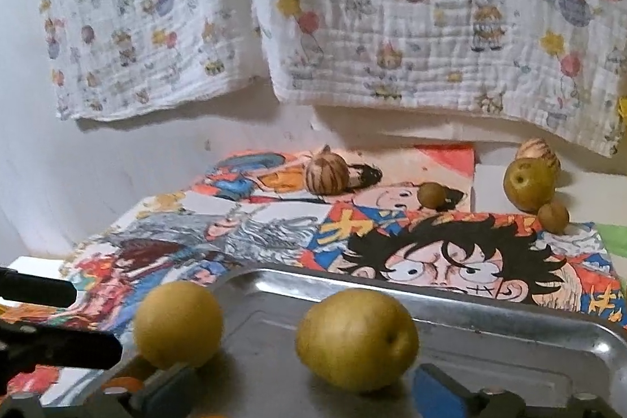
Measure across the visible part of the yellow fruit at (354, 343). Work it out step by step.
Actual span ≈ 5.4 cm
Endpoints: (329, 382), (388, 295)
Span in the image = √((388 − 329)² + (382 − 295)²) = 105 px
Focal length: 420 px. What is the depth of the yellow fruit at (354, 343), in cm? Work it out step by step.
Distance = focal length × actual span ÷ span in the image = 420 × 5.4 ÷ 105 = 21.6 cm
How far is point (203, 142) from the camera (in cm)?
65.7
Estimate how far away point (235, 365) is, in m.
0.26
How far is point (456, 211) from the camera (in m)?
0.39
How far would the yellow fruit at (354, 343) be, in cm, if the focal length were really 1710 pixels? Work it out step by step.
Distance = focal length × actual span ÷ span in the image = 1710 × 5.4 ÷ 105 = 87.9 cm
